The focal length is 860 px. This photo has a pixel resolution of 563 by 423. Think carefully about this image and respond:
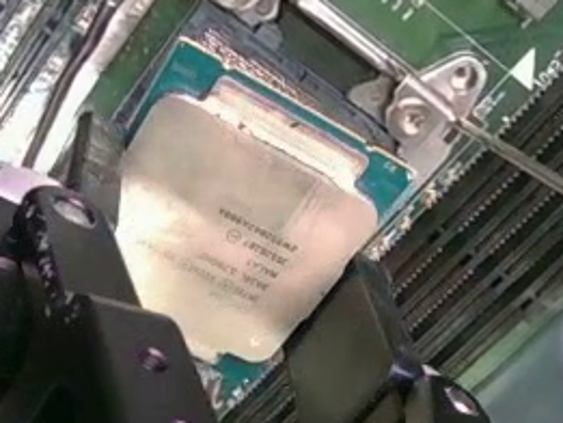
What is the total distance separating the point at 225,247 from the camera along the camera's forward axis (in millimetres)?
146

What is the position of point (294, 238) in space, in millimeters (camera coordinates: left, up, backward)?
(-2, -5, -146)

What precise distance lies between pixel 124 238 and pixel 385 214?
44 millimetres

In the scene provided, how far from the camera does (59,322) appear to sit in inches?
3.57

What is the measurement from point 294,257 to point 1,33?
0.07 m

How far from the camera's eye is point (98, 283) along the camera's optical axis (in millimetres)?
98

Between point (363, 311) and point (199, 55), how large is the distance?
0.161 ft

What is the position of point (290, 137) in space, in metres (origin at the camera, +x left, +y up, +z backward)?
(-0.001, 0.012, -0.141)

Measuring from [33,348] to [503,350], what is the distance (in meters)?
0.15

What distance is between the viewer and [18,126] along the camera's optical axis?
0.578 feet

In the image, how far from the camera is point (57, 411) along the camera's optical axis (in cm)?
8.6

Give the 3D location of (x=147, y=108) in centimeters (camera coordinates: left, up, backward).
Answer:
(2.1, 1.6, -13.5)

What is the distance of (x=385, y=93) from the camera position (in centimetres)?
18.3

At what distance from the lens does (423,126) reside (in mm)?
184

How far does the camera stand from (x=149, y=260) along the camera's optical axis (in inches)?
5.73

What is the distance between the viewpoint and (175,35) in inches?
6.76
